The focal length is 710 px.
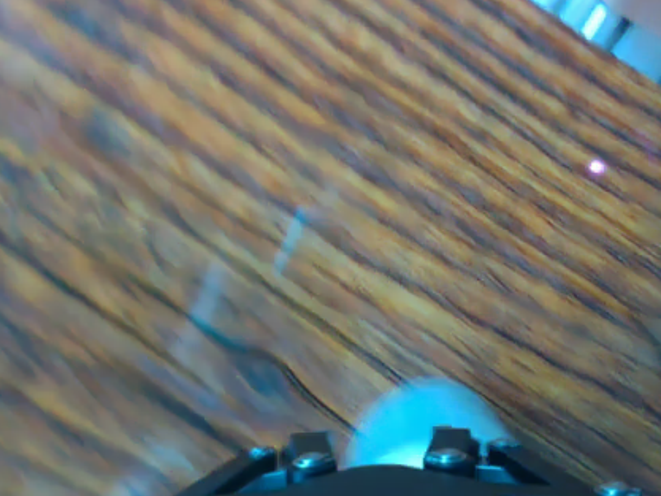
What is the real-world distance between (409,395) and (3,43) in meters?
0.32

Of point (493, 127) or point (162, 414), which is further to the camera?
point (162, 414)

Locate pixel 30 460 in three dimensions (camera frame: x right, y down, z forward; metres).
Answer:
(-0.189, 0.135, 0.476)

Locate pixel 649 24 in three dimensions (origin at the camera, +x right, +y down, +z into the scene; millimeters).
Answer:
(193, -135, 420)

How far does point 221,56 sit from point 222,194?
8.3cm

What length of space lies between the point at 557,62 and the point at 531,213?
0.09 metres

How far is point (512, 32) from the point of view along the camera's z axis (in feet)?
1.40

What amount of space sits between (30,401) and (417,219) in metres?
0.27

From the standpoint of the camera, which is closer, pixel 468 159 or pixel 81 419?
pixel 468 159

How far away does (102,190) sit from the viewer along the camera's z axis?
0.45 meters

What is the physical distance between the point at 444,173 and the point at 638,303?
5.89 inches

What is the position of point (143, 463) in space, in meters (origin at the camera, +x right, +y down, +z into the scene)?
(-0.119, 0.138, 0.473)

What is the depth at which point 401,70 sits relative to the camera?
0.43m

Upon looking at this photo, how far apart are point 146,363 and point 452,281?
7.86 inches

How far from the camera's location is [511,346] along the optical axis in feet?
1.48

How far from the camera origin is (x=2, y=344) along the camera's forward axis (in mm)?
467

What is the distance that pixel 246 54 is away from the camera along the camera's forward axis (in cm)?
43.6

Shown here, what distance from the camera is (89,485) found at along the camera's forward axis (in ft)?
1.56

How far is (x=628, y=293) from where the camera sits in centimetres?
44.3

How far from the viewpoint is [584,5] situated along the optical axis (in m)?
0.42

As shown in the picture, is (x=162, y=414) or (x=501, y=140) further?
(x=162, y=414)
